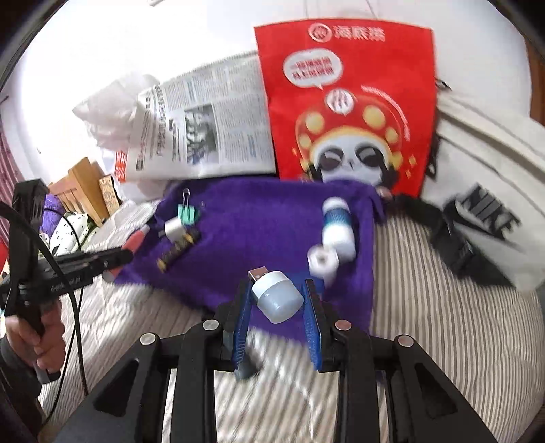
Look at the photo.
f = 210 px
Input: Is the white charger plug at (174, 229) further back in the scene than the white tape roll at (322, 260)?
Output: Yes.
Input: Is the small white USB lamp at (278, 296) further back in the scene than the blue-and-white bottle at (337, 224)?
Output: No.
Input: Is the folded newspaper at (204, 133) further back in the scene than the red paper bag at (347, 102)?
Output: Yes.
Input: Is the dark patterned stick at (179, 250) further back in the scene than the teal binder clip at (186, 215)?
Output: No.
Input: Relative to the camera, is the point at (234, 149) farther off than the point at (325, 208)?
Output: Yes.
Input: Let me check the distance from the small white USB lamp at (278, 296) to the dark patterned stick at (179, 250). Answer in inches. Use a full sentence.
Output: The 3D distance between the small white USB lamp at (278, 296) and the dark patterned stick at (179, 250) comes to 8.3 inches.
